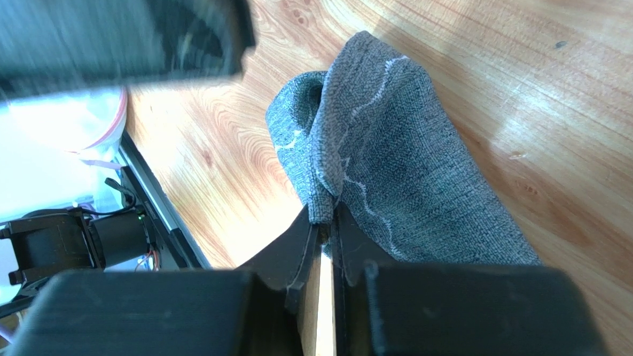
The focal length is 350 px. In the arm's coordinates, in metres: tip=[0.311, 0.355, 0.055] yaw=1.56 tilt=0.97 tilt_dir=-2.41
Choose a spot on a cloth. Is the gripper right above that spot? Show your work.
Cloth: at (373, 154)
Where the gripper would land: (378, 189)
Error right in the picture ~ 0.015 m
Error up in the picture ~ 0.023 m
Picture right, in the arm's axes = (cos(yaw), sin(yaw)) = (cos(1.56), sin(1.56)) = (0.011, 1.000)
Picture up, in the arm's axes = (-sin(yaw), cos(yaw)) = (-1.000, 0.011)
Move = error right * picture right + error up * picture up = 0.015 * (0.011, 1.000) + 0.023 * (-1.000, 0.011) = (-0.023, 0.015) m
New position = tip + move = (0.311, 0.355) + (-0.023, 0.015) = (0.288, 0.370) m
Distance to move = sqrt((-0.023)**2 + 0.015**2) = 0.027 m
Lined up (within 0.02 m)? 0.027 >= 0.02, so no
